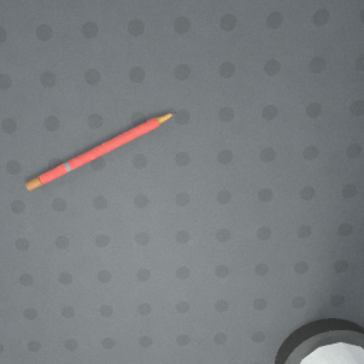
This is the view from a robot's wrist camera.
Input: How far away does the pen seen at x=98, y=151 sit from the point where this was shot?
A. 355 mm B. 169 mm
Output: A. 355 mm
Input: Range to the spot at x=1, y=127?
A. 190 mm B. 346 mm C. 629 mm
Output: B. 346 mm
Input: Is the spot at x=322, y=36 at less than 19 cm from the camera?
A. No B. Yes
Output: A. No
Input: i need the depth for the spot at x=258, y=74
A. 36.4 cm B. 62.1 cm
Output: A. 36.4 cm
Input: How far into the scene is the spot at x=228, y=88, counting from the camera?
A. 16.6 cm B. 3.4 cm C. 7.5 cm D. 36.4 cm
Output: D. 36.4 cm
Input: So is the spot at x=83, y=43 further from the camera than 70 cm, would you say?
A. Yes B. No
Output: B. No
